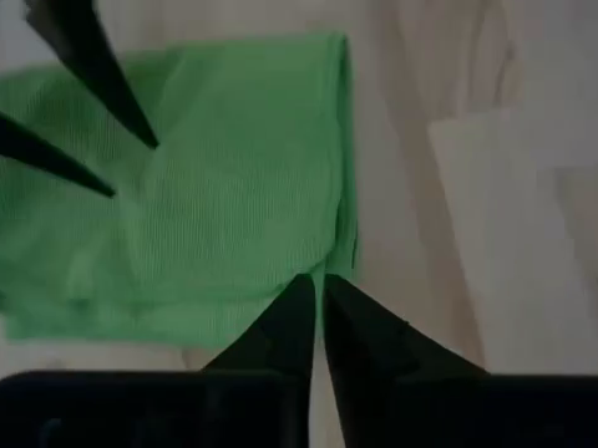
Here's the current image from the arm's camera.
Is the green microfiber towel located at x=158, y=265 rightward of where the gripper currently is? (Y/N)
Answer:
N
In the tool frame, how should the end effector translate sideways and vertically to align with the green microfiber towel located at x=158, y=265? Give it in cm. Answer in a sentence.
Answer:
The in-plane displacement from the gripper axis to the green microfiber towel located at x=158, y=265 amounts to 7.5cm to the left and 3.1cm down.
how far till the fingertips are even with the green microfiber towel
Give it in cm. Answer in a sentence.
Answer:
The forward offset of the green microfiber towel from the gripper's fingertips along the approach axis is 8.5cm.
